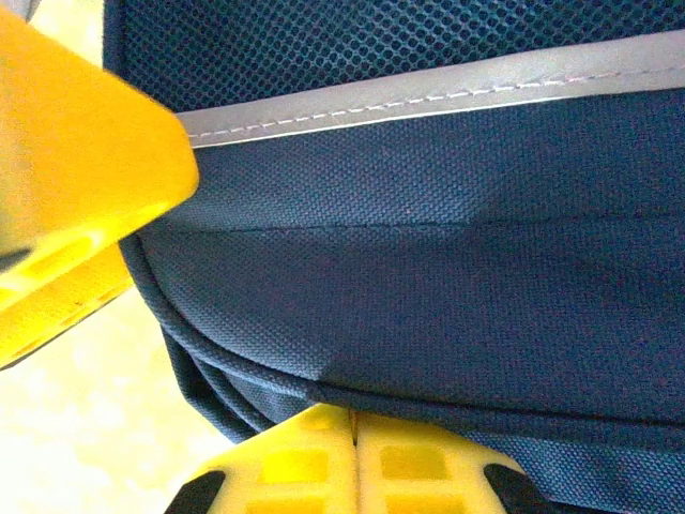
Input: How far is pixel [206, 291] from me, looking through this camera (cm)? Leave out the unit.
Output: 9
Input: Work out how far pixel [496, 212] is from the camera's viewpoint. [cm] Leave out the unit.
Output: 8
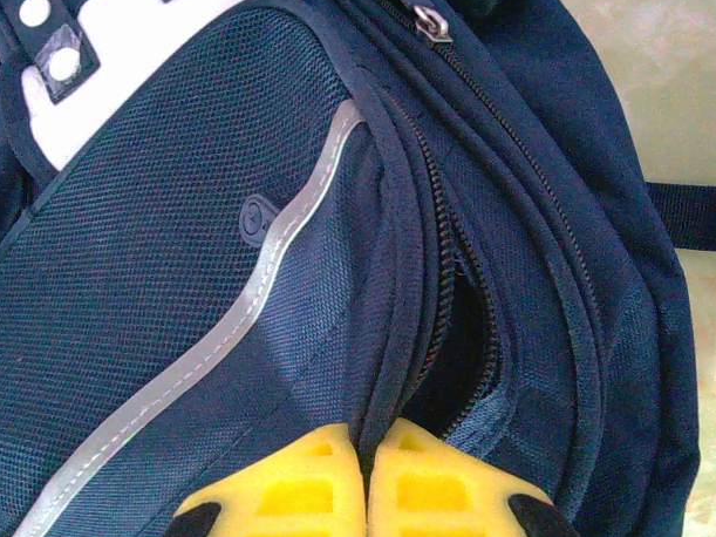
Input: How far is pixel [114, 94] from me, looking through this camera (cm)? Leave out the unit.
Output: 17
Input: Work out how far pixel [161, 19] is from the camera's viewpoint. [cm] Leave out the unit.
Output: 16
